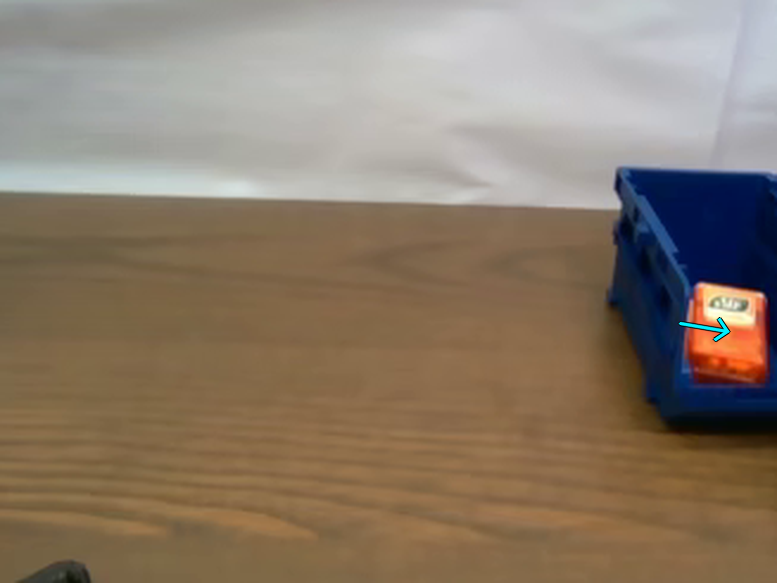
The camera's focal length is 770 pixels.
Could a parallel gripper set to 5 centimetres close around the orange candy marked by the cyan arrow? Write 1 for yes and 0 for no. 1
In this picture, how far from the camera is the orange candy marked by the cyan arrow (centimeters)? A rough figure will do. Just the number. 39
